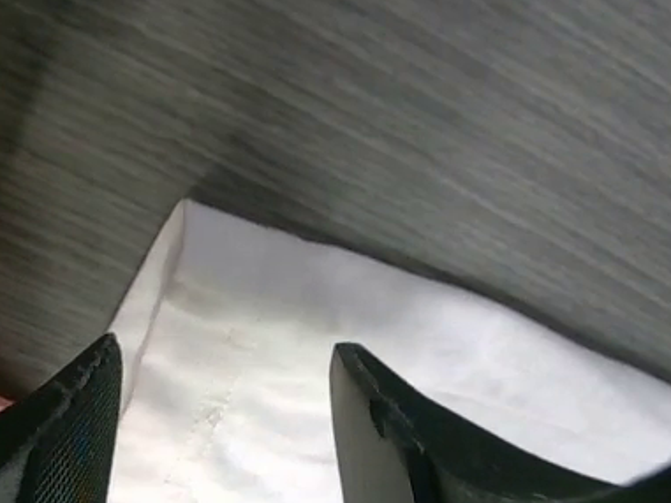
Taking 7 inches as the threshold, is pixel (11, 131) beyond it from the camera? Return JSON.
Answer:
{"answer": false}
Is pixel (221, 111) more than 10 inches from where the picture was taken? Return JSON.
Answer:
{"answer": false}
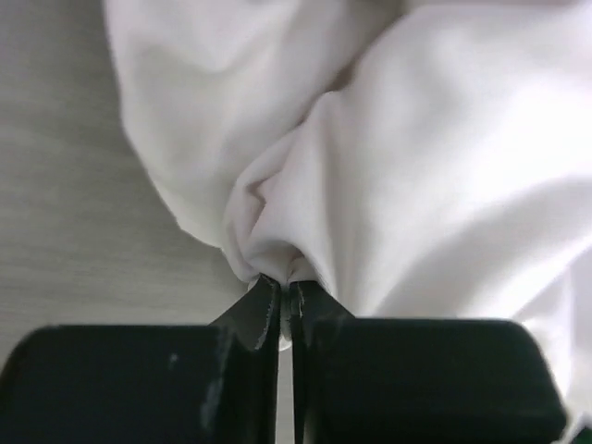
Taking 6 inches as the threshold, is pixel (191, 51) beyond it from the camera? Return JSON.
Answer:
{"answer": false}
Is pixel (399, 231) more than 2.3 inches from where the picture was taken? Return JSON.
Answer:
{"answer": true}
